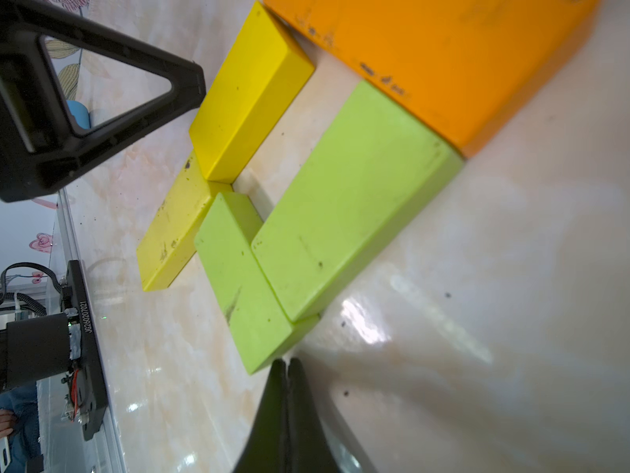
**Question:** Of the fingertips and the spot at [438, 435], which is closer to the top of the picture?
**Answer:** The fingertips

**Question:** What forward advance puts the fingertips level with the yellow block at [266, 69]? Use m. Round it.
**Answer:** 0.04 m

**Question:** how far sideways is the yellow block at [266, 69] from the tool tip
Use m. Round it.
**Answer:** 0.01 m to the left

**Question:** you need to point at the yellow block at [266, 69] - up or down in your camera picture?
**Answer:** Up

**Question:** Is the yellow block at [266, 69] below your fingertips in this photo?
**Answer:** No

